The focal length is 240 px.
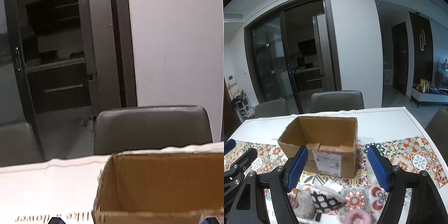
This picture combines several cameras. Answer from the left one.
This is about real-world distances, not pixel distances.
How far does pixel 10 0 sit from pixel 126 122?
4.029 ft

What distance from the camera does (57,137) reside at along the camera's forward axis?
2.611 metres

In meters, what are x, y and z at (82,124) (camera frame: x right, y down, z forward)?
(-0.359, 0.147, 2.879)

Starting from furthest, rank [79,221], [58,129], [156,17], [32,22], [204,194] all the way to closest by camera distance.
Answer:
[32,22] → [58,129] → [156,17] → [79,221] → [204,194]

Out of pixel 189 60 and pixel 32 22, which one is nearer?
pixel 189 60

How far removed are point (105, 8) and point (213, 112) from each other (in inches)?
38.55

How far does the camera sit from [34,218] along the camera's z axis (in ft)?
1.508

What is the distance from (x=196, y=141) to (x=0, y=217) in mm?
592

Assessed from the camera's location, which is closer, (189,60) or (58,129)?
(189,60)

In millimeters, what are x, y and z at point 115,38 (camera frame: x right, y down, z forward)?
(16, -464, 1437)

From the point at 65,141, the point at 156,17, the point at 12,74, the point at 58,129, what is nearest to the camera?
the point at 156,17

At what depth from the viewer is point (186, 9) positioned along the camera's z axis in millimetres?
1277

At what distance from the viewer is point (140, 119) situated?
72.3cm

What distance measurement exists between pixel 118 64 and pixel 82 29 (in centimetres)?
38.3

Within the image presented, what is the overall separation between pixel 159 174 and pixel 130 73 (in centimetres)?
109.2

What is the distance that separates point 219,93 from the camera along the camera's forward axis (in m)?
1.434

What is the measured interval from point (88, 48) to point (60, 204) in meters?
1.294

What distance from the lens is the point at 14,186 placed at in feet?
1.940

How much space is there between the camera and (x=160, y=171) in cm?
37.6

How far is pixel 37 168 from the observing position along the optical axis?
67.0 cm

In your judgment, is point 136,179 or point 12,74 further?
point 12,74

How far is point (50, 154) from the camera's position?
2.237 metres

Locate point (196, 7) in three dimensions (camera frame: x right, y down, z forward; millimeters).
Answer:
(483, -655, 1268)
